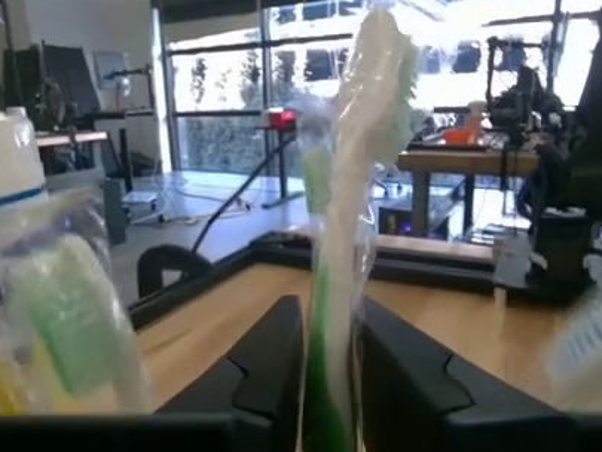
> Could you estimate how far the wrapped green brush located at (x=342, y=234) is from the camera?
That's 9.5 cm.
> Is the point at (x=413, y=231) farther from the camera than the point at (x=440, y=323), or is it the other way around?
The point at (x=413, y=231) is further away.
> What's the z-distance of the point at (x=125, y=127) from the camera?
Depth: 435.9 cm.
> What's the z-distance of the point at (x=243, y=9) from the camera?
489.2 cm, roughly.
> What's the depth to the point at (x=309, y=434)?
Looks like 8.9 cm.
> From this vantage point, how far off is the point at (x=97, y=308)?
9.6 cm or so.
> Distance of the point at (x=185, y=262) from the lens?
That's 56.2 cm.
